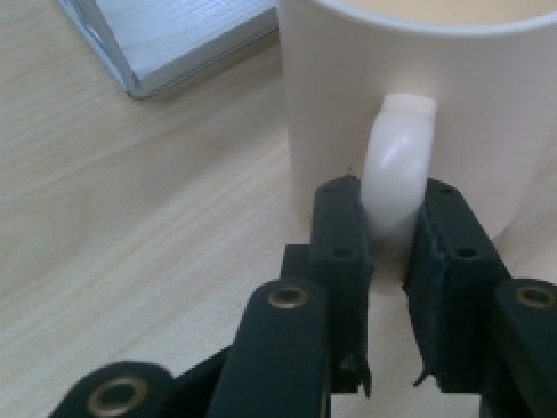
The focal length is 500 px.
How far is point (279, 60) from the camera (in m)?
0.226
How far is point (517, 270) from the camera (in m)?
0.178
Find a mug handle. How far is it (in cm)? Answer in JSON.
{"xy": [400, 135], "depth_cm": 9.1}
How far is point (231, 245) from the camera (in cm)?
18.1
